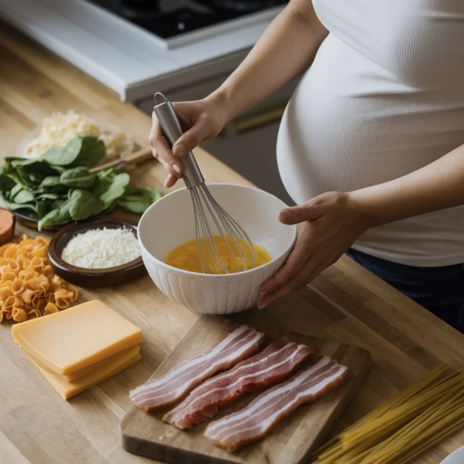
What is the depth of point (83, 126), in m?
1.450
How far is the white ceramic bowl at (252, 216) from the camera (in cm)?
111.8
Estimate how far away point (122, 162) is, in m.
1.427
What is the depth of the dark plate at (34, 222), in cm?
125.7
